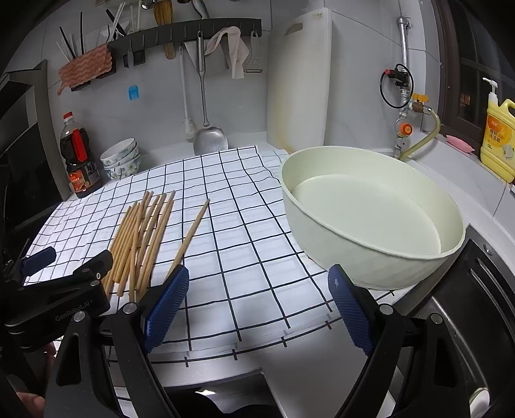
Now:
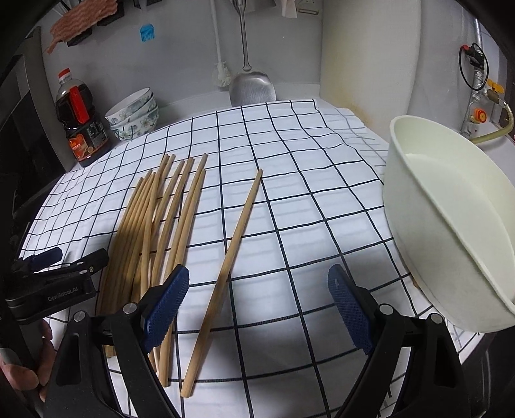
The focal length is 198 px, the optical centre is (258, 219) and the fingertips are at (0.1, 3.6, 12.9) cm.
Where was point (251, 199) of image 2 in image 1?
[200, 216]
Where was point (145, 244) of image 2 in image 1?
[134, 243]
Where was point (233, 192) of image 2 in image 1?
[190, 213]
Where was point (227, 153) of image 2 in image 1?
[188, 190]
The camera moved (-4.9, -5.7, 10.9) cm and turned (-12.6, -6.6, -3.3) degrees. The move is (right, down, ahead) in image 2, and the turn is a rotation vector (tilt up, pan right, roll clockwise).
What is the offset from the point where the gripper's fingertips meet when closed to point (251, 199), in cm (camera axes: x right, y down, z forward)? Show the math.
Same point in image 1: (200, 216)
Lens distortion: small
Without the rotation = (200, 216) rotated by (12.6, 6.6, 3.3) degrees = (224, 170)
Parallax in y = 170 - 199 = -29 px
Pixels from centre = 170 - 219 = -49 px
Depth = (focal length × move down - pixels from centre × move ahead) / parallax = (198 × (-5.7) - (-49) × 10.9) / (-29) = (-1128.6 - (-534.1)) / (-29) = -594.5 / (-29) = 20.5 cm
Right of the camera = (x - centre x) × depth / focal length = (251 - 258) × 20.5 / 198 = -0.7 cm
Down from the camera = (y - centre y) × depth / focal length = (199 - 219) × 20.5 / 198 = -2.1 cm
Offset = (right, down, depth) - fingertips = (-0.7, -2.1, 20.5) - (0.1, 3.6, 12.9) = (-0.8, -5.7, 7.6) cm
Between the fingers? no
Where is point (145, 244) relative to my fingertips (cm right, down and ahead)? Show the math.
Same point in image 1: (134, 243)
Lens distortion: significant, but it mostly cancels in the depth
Without the rotation = (134, 243) rotated by (12.6, 6.6, 3.3) degrees = (164, 193)
Parallax in y = 193 - 244 = -51 px
Pixels from centre = 193 - 219 = -26 px
Depth = (focal length × move down - pixels from centre × move ahead) / parallax = (198 × (-5.7) - (-26) × 10.9) / (-51) = (-1128.6 - (-283.4)) / (-51) = -845.2 / (-51) = 16.6 cm
Right of the camera ≈ -10.7 cm
Down from the camera ≈ 2.4 cm
Offset = (right, down, depth) - fingertips = (-10.7, 2.4, 16.6) - (0.1, 3.6, 12.9) = (-10.8, -1.2, 3.7) cm
Between the fingers? no
